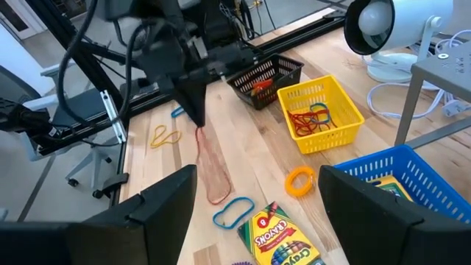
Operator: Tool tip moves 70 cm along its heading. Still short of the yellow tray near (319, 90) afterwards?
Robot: no
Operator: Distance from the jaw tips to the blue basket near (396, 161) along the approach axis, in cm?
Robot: about 19.3 cm
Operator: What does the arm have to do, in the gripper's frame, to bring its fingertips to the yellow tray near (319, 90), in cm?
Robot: right 16.3 cm, down 3.6 cm and forward 39.7 cm
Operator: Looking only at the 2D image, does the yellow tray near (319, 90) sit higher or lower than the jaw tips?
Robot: higher
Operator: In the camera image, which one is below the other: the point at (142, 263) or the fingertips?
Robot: the point at (142, 263)
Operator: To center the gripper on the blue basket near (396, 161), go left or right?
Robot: right
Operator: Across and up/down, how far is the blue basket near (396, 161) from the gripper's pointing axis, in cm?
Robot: right 20.8 cm and down 9.4 cm
